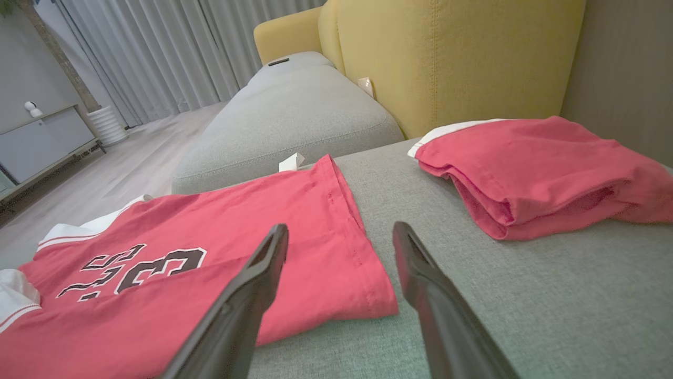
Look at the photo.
### What's the 3D distance the spot at pixel (446, 240) to the spot at pixel (284, 111)? In inches, please. Round it.
24

### What's the 3D distance the spot at pixel (194, 283) to the spot at pixel (568, 304)? In inches, please. Round it.
10

### What's the 3D distance the spot at pixel (379, 101) to the spot at pixel (444, 133)? In inches, please. Round it.
22

### Give the depth of the spot at pixel (446, 240) relative to the camera. In inches, please. Round it.
8

